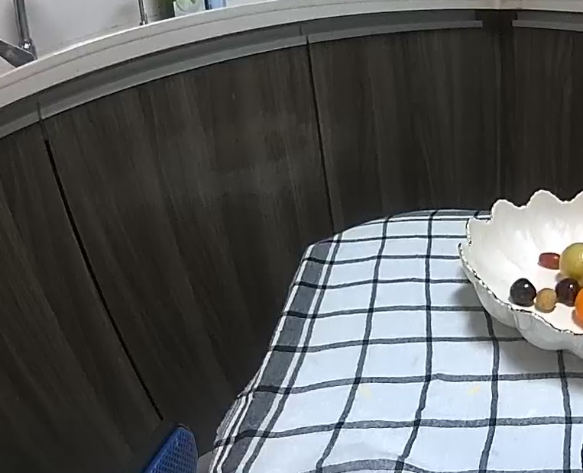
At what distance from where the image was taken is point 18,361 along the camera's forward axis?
59.3cm

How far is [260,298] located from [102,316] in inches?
10.30

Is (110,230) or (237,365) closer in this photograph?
(110,230)

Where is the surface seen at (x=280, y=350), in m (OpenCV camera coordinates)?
(-0.013, 0.108, 0.441)

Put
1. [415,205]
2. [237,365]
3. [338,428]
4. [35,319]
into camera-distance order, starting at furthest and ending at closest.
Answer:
[415,205] → [237,365] → [35,319] → [338,428]

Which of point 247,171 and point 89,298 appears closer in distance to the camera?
point 89,298

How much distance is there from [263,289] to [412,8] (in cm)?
53.4

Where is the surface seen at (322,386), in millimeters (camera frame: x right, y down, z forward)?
(24, 130, 394)

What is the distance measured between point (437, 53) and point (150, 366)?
728 mm

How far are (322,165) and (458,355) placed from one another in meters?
0.434

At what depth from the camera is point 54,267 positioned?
0.594m

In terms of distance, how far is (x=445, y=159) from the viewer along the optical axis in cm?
87.7

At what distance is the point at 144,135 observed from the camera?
0.606m

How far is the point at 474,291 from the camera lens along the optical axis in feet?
1.564

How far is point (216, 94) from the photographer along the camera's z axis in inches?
25.04

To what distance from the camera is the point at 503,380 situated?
1.162 feet

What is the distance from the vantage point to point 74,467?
0.677 m

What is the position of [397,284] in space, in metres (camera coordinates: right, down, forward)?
(0.119, 0.054, 0.515)

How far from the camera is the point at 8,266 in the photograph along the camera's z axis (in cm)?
55.7

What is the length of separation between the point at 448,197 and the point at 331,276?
46.7cm

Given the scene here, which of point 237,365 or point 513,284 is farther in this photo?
point 237,365

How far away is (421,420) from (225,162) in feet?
1.527

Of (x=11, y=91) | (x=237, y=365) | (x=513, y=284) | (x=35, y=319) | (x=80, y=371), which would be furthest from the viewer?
(x=237, y=365)
